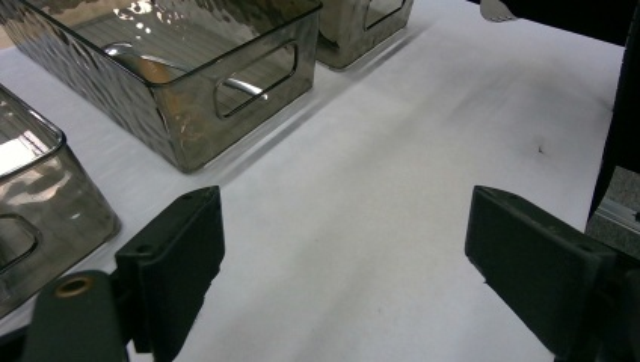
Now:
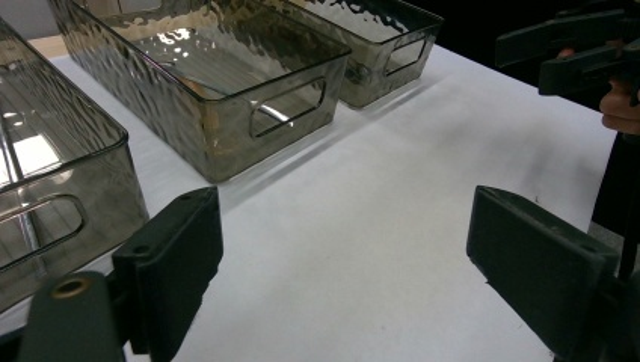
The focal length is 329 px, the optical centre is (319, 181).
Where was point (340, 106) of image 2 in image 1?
[319, 69]
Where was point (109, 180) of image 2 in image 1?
[55, 190]
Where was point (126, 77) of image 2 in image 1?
[73, 66]
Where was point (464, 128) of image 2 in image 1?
[458, 79]
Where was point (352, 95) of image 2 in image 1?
[332, 55]
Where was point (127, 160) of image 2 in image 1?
[73, 164]
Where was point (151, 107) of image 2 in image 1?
[107, 97]
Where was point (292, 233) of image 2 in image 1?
[276, 217]
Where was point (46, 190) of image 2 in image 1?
out of view
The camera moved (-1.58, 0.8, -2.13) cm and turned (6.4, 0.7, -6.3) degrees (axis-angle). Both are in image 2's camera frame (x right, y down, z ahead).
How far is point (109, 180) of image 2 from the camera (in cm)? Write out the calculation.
Same point in image 1: (55, 190)
Lens distortion: small
With the camera's turn undone = (55, 190) rotated by (-6.4, -0.7, 6.3) degrees = (46, 197)
Shift in x = 46 - 109 = -63 px
Pixels from centre = 46 - 319 = -273 px
Depth = (focal length * move right - pixels from centre * move ahead) / shift = (329 * (-1.58) - (-273) * (-2.13)) / (-63) = (-519.82 - 581.49) / (-63) = -1101.31 / (-63) = 17.5 cm
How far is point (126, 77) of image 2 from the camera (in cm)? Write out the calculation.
Same point in image 1: (73, 66)
Lens distortion: small
With the camera's turn undone = (73, 66) rotated by (-6.4, -0.7, 6.3) degrees = (88, 80)
Shift in x = 88 - 126 = -38 px
Pixels from centre = 88 - 319 = -231 px
Depth = (focal length * move right - pixels from centre * move ahead) / shift = (329 * (-1.58) - (-231) * (-2.13)) / (-38) = (-519.82 - 492.03) / (-38) = -1011.85 / (-38) = 26.6 cm
